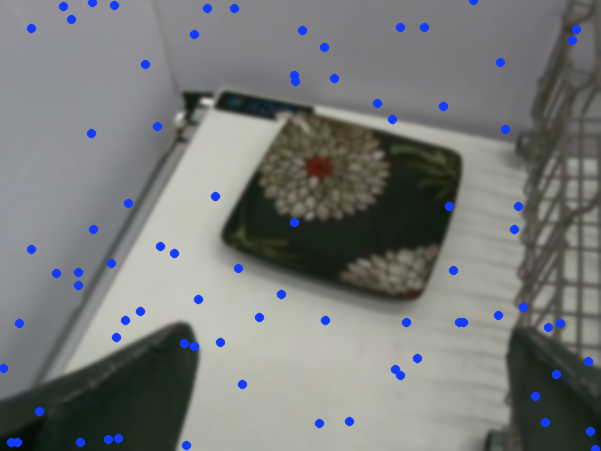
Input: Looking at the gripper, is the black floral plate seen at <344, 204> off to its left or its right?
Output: left
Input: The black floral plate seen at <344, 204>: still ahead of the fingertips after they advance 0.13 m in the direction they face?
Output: yes
